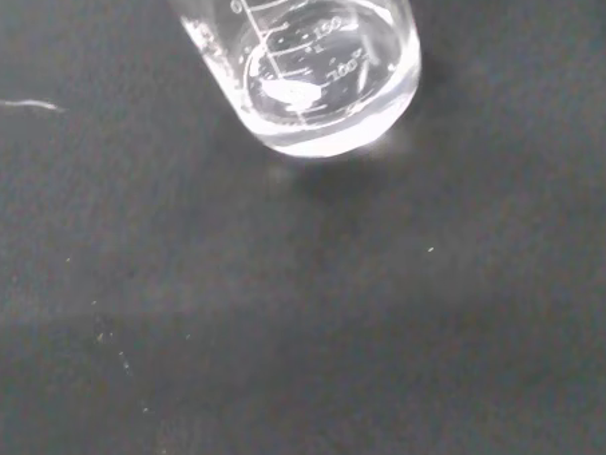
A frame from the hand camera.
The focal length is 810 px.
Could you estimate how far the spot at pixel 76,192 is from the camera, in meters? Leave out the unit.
0.295
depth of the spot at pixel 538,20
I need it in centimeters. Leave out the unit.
27.3
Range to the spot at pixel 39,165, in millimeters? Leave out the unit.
307
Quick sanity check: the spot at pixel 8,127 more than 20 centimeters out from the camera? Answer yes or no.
Yes.
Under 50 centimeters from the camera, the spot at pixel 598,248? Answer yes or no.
Yes.
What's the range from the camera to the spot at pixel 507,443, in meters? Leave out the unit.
0.208
